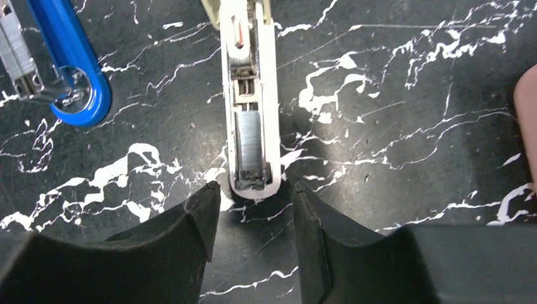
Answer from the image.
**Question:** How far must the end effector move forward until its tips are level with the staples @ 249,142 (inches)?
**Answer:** ~0.6 in

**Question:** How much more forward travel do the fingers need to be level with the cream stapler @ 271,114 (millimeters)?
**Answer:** ~29 mm

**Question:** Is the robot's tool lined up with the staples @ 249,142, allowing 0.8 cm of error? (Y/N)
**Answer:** N

